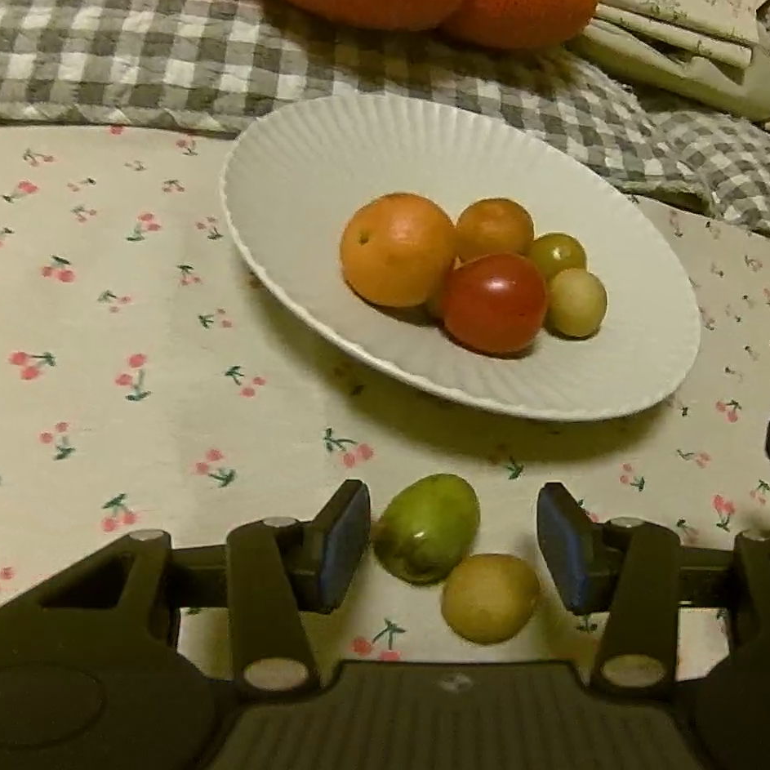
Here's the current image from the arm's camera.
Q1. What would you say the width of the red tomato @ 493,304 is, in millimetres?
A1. Approx. 39 millimetres.

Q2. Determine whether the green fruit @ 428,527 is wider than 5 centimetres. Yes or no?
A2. No.

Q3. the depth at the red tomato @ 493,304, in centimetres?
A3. Approx. 21.3 centimetres.

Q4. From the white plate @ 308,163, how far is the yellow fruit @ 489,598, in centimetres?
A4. Approx. 19.6 centimetres.

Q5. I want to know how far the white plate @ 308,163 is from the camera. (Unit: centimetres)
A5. Approx. 25.7 centimetres.

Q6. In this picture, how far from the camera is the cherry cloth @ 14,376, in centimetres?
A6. Approx. 16.4 centimetres.

